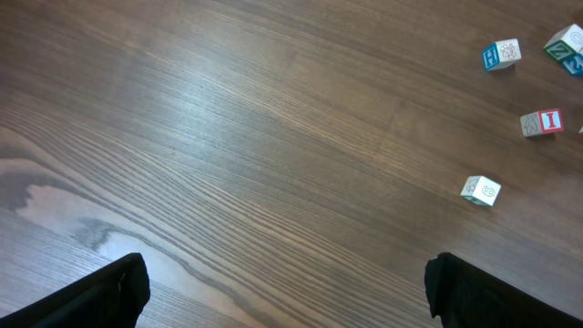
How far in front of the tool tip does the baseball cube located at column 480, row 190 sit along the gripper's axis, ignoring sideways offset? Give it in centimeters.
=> 25.9
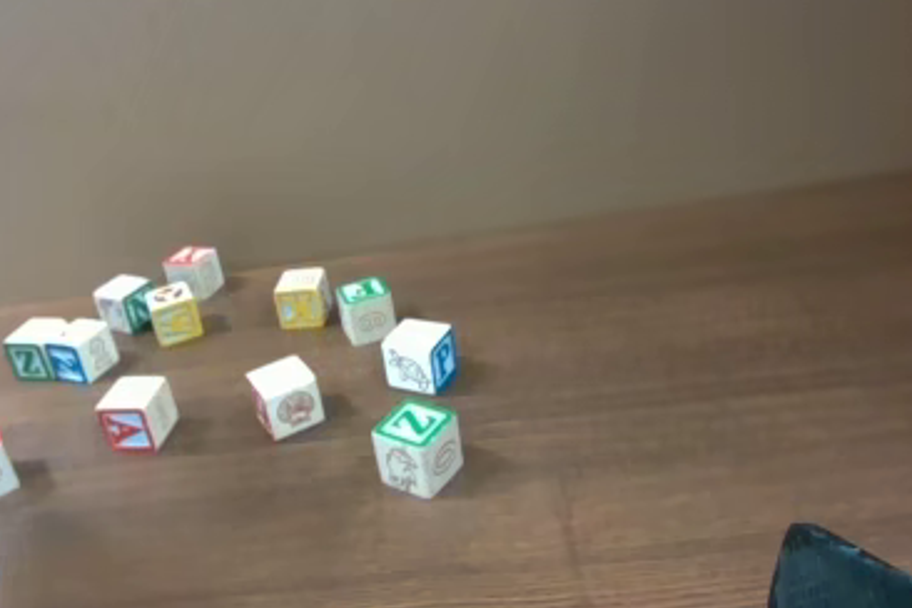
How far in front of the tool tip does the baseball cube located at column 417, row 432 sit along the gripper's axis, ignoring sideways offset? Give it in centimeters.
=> 23.5
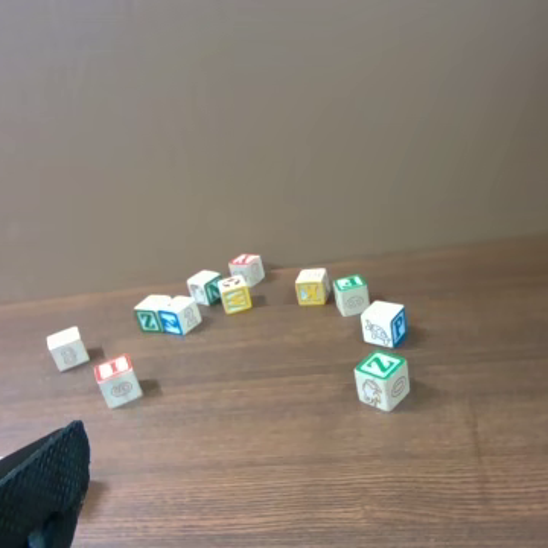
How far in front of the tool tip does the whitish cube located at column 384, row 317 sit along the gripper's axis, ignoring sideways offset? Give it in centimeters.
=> 31.0
